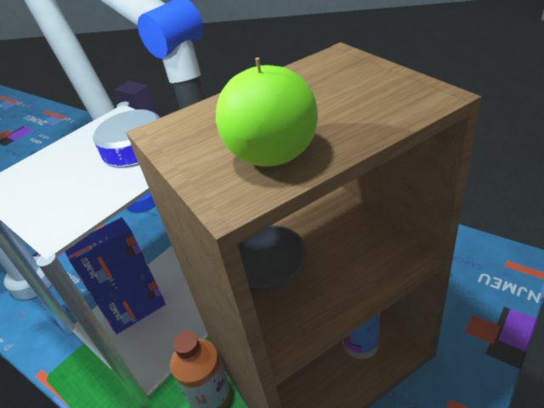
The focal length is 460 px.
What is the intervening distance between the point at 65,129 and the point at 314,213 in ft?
3.277

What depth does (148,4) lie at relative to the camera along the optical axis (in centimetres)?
61.7

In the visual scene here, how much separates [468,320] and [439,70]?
2.363m

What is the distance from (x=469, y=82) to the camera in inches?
100.31

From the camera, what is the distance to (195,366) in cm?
55.5

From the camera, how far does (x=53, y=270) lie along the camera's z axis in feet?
1.479

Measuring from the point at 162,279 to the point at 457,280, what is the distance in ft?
1.634

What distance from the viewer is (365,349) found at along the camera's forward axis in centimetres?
61.9

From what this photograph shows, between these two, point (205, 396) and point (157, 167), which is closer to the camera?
point (157, 167)

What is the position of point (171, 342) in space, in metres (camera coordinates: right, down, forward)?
(-0.156, 0.216, 0.707)

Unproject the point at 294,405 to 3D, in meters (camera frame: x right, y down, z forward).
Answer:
(0.030, 0.264, 0.598)

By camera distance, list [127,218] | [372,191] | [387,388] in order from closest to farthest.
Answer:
[372,191]
[387,388]
[127,218]

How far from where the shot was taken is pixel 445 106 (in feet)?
1.227

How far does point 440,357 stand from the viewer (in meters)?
0.635

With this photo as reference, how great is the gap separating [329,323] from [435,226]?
0.503 feet

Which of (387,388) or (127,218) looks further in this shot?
(127,218)

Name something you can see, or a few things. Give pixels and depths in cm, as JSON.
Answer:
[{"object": "bowl", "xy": [272, 257], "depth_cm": 53.2}, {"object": "bottle", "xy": [200, 372], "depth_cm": 55.7}, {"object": "box", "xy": [116, 274], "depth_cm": 67.5}]

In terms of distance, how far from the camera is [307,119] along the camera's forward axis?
31.0cm
